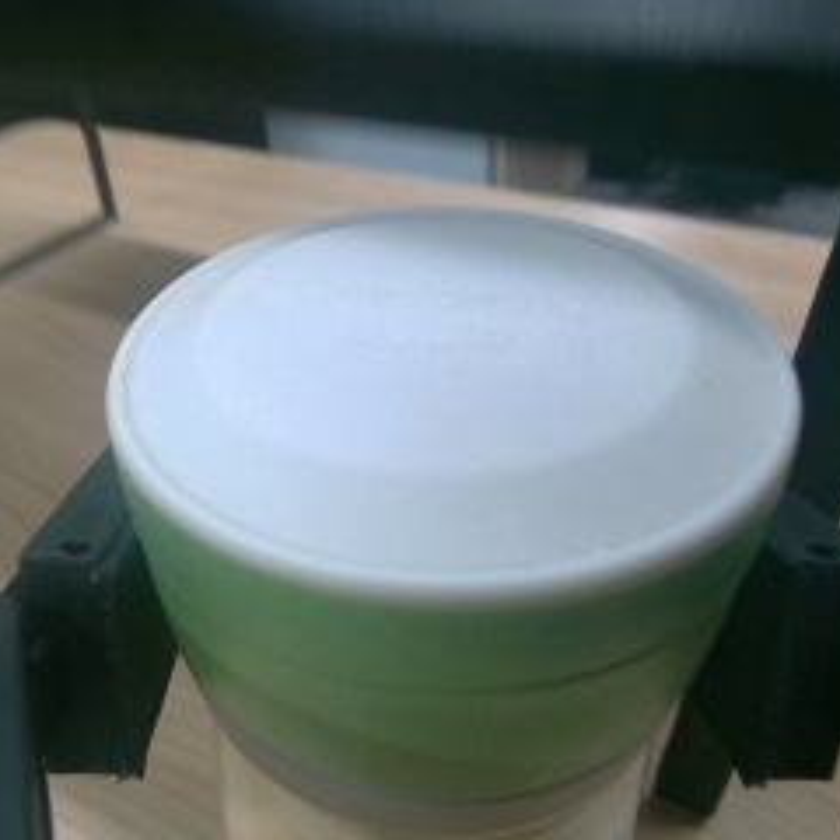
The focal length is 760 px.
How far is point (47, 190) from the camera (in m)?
0.525
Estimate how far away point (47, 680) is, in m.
0.071
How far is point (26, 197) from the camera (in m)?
0.515
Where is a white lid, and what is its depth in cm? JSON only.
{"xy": [453, 404], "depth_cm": 5.8}
